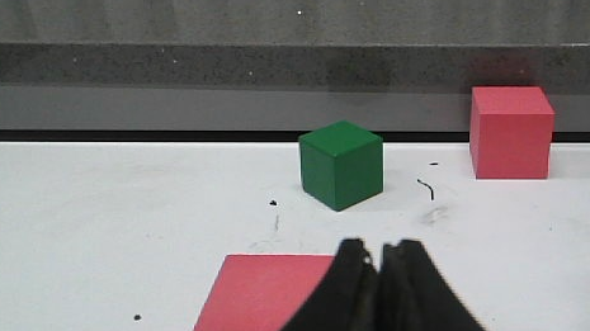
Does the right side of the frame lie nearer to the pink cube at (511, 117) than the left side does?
yes

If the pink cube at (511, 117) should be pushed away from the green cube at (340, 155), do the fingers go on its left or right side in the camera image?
left

